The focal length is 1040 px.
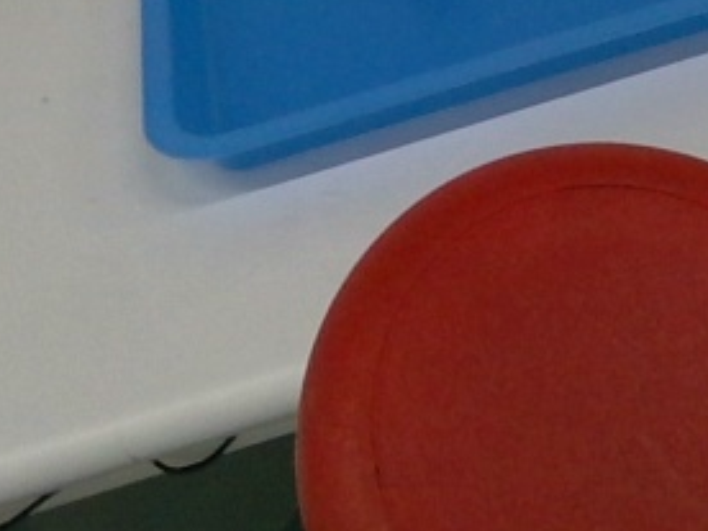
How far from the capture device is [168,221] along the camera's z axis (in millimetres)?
448

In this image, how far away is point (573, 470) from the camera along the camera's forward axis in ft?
0.20

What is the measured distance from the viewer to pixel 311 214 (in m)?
0.43

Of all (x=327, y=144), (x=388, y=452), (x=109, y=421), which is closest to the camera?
(x=388, y=452)

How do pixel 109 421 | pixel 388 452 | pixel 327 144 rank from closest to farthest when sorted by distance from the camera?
pixel 388 452 < pixel 109 421 < pixel 327 144

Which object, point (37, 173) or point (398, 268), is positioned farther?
point (37, 173)

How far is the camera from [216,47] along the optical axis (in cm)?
52.5

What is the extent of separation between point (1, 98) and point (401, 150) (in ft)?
0.74

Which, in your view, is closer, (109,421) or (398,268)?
(398,268)

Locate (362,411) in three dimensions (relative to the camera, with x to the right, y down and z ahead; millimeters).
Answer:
(1, 9, 65)

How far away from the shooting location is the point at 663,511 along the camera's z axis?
61 millimetres

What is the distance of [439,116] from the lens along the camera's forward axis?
44.1cm

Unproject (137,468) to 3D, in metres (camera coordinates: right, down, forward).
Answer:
(-0.078, 0.073, 0.397)

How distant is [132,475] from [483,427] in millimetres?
353

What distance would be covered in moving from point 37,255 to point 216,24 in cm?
16.0

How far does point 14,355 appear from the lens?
1.381 feet

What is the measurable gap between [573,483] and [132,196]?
421mm

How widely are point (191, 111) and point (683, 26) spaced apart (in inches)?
8.57

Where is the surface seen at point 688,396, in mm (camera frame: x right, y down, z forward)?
(20, 8, 62)

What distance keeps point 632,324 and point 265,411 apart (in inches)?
12.93

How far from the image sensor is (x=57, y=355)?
0.41 metres

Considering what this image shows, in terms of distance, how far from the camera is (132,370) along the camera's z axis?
40.0 cm
